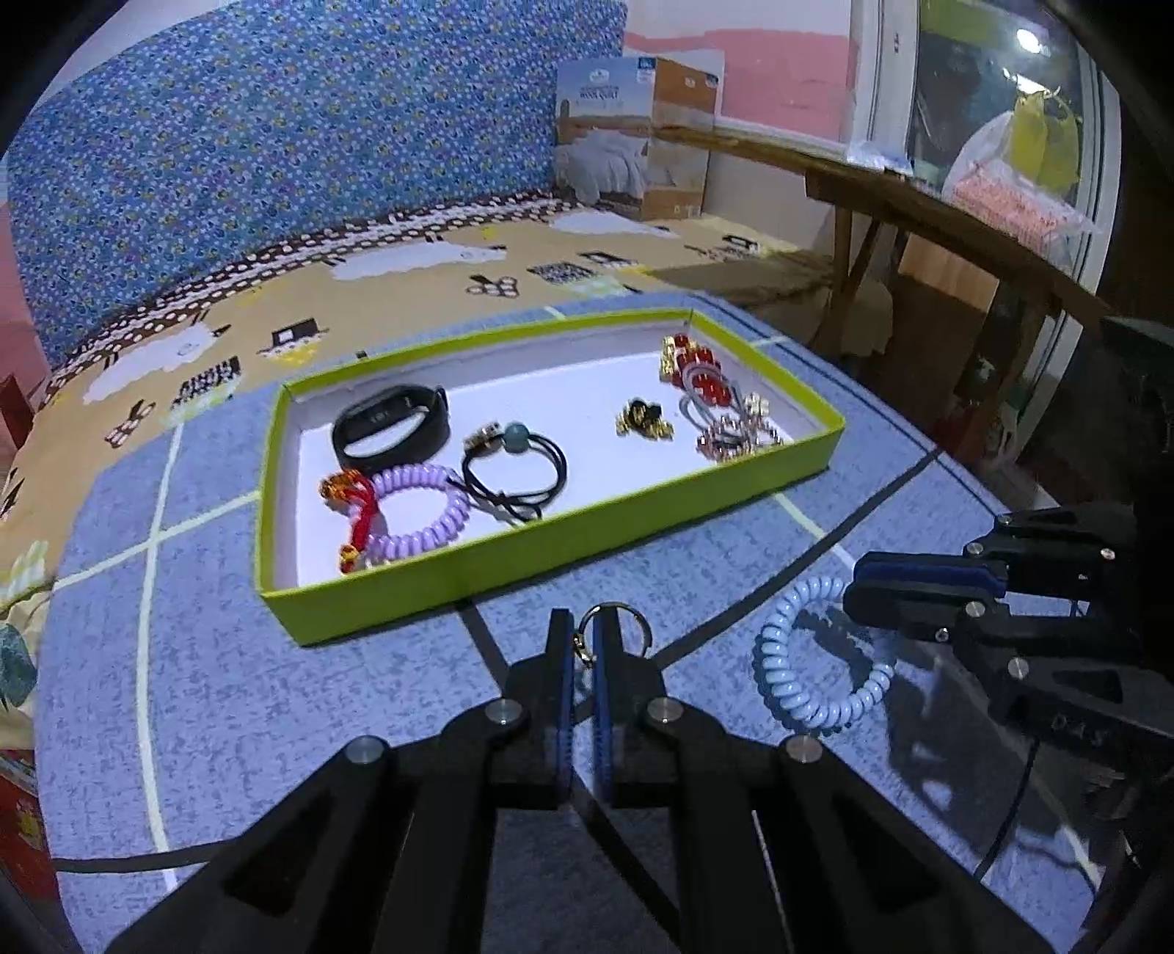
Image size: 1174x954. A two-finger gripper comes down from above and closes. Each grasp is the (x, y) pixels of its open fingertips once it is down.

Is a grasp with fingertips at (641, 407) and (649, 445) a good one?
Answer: Yes

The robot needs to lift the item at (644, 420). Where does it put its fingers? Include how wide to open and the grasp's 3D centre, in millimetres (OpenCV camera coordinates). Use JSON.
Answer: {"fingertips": [[625, 398], [662, 457]], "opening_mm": 54, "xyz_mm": [33, -42, 236]}

